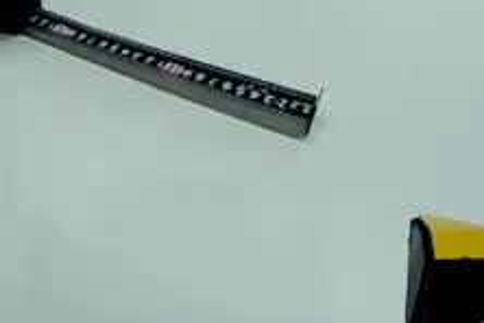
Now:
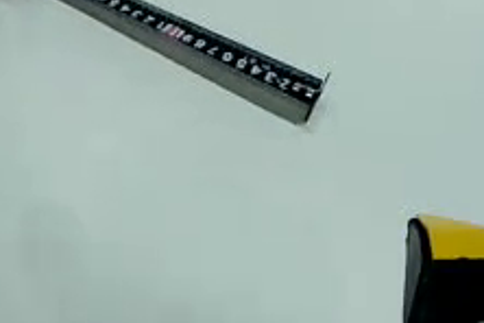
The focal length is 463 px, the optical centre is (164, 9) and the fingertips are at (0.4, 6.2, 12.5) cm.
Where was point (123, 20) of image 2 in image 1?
[125, 63]
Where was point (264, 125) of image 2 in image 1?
[265, 144]
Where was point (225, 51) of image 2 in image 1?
[224, 81]
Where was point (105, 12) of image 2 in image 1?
[107, 57]
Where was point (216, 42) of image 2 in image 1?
[215, 74]
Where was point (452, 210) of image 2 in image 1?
[452, 211]
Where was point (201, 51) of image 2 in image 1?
[202, 83]
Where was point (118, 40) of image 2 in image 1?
[121, 81]
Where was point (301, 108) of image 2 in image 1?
[300, 124]
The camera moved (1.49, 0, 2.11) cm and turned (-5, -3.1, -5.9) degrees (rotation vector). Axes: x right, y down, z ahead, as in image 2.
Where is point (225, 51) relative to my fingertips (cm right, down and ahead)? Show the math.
Same point in image 1: (224, 81)
Lens distortion: small
With the camera's turn undone = (224, 81) rotated by (5, 3.1, 5.9) degrees = (243, 48)
Shift in x = 243 − 225 = 18 px
Pixels from centre = 243 − 164 = 79 px
Depth = (focal length × move right − pixels from centre × move ahead) / shift = (463 × 1.49 − 79 × 2.11) / 18 = (689.87 − 166.69) / 18 = 523.18 / 18 = 29.1 cm
Right of the camera = (x − centre x) × depth / focal length = (225 − 164) × 29.1 / 463 = 3.8 cm
Down from the camera = (y − centre y) × depth / focal length = (51 − 9) × 29.1 / 463 = 2.6 cm
Offset = (right, down, depth) − fingertips = (3.8, 2.6, 29.1) − (0.4, 6.2, 12.5) = (3.4, -3.6, 16.6) cm
Would closing now pinch that exact spot? no
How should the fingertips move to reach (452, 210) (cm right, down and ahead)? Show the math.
Same point in image 1: (452, 211)
Lens distortion: too large to triangulate
Estimated depth ≈ 21.5 cm
Right of the camera ≈ 16.9 cm
Down from the camera ≈ 11.9 cm
Offset = (right, down, depth) − fingertips = (16.9, 11.9, 21.5) − (0.4, 6.2, 12.5) = (16.5, 5.7, 9.0) cm
Would closing now pinch that exact spot? no
